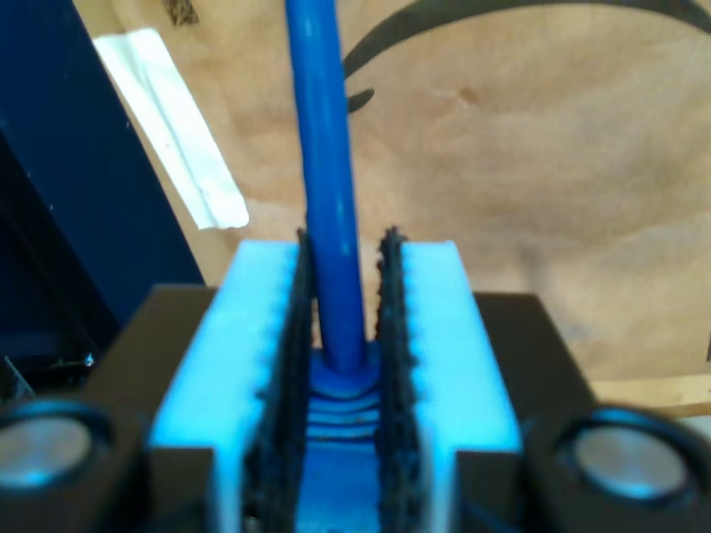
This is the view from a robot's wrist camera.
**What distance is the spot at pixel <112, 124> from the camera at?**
50.5 cm

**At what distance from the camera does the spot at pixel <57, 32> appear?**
45.7 cm

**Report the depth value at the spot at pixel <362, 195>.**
51.6 cm

